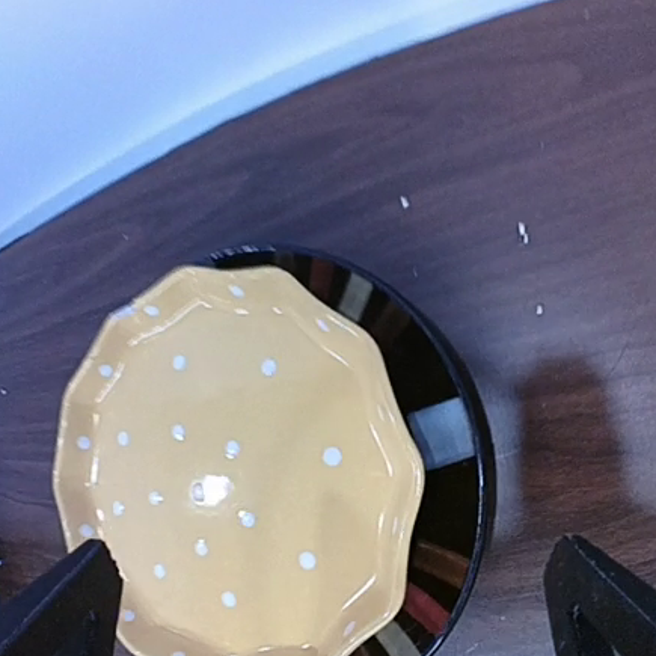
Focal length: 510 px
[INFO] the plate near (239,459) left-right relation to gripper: left
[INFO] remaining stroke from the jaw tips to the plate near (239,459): 11 cm
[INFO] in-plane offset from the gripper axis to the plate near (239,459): left: 4 cm, down: 6 cm
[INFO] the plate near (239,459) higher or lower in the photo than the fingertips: higher
